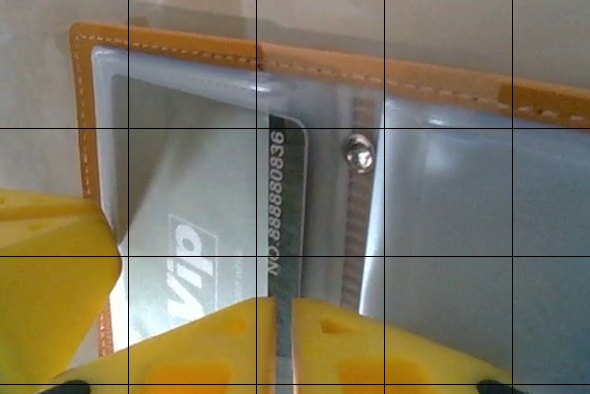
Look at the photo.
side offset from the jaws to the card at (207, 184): Left 1.5 centimetres
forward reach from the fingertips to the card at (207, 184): 2.2 centimetres
